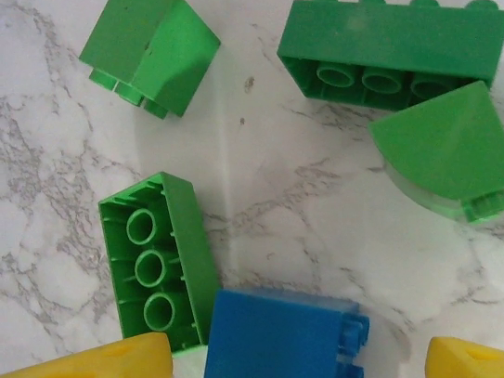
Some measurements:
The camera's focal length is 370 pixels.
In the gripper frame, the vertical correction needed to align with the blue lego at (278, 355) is 0.5 cm down.
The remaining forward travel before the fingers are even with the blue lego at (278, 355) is 0.5 cm.
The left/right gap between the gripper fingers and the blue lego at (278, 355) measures 0.6 cm to the left.
